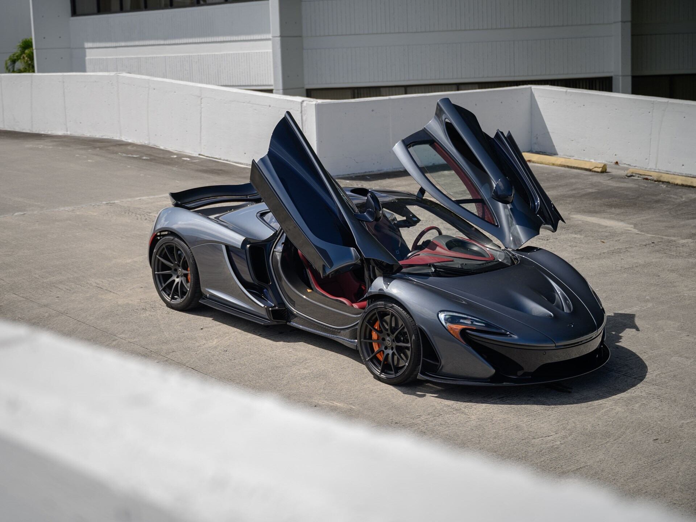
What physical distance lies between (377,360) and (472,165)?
5.80ft

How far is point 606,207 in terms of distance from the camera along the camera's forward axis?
11.6 m

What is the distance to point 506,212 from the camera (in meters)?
6.19

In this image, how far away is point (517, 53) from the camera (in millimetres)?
20906

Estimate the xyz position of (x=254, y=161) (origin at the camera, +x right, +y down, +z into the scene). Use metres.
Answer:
(-0.68, -0.73, 5.85)

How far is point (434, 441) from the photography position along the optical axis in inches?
185

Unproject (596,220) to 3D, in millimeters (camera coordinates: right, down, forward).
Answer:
(3339, -547, 10805)

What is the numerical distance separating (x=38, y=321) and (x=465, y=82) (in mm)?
16132

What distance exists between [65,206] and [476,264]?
24.1 ft

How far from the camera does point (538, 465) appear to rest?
4.43 m

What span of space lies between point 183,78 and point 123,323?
707 inches

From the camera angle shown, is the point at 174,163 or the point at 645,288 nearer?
the point at 645,288

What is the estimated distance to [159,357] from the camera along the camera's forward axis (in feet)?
19.6

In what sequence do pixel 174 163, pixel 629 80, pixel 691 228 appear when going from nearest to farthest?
1. pixel 691 228
2. pixel 174 163
3. pixel 629 80

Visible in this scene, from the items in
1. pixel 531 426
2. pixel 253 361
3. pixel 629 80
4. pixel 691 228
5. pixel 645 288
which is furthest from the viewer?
pixel 629 80

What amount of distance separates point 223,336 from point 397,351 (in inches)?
66.3

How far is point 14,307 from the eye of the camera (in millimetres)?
7141

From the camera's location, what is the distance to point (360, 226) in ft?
18.2

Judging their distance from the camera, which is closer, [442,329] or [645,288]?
[442,329]

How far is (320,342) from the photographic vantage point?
252 inches

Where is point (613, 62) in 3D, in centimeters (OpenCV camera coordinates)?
(703, -527, 2136)

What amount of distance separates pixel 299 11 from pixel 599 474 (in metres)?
17.8

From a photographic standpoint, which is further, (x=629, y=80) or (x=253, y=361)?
(x=629, y=80)
